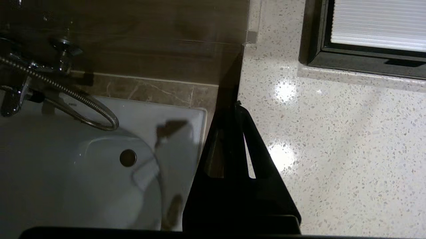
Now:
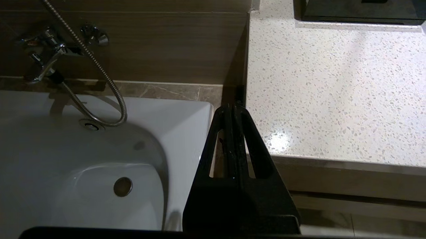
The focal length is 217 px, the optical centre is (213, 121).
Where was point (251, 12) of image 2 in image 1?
[246, 45]
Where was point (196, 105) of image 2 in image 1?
[188, 114]
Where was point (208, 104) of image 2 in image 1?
[201, 112]
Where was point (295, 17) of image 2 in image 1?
[299, 59]
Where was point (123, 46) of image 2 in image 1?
[103, 55]
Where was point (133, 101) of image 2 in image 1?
[123, 105]
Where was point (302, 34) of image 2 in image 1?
[303, 88]
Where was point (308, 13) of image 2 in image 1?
[315, 62]
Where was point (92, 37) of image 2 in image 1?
[64, 52]
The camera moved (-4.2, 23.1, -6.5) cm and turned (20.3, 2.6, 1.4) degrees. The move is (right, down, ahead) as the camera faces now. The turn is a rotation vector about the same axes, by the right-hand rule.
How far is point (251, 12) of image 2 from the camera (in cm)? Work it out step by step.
In image 1: (246, 45)
Lens distortion: small
With the camera's turn undone = (246, 45) rotated by (-20.3, -2.6, -1.4) degrees = (233, 124)
Disparity in y = 124 - 12 = 112 px
Pixels from centre = 124 - 121 = 3 px
Depth = (focal length * move down - pixels from centre * move ahead) / disparity = (217 * 23.1 - 3 * (-6.5)) / 112 = (5012.7 - (-19.5)) / 112 = 5032.2 / 112 = 44.9 cm
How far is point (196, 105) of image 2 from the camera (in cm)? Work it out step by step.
In image 1: (188, 114)
Lens distortion: small
With the camera's turn undone = (188, 114) rotated by (-20.3, -2.6, -1.4) degrees = (177, 194)
Disparity in y = 194 - 105 = 89 px
Pixels from centre = 194 - 121 = 73 px
Depth = (focal length * move down - pixels from centre * move ahead) / disparity = (217 * 23.1 - 73 * (-6.5)) / 89 = (5012.7 - (-474.5)) / 89 = 5487.2 / 89 = 61.7 cm
